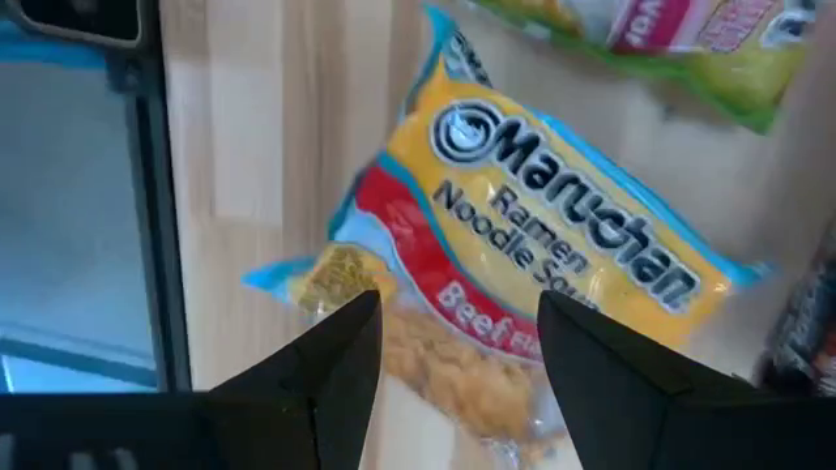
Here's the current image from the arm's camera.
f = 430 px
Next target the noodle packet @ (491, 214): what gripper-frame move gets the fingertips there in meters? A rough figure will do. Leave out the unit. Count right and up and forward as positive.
(0.01, 0.02, 0.02)
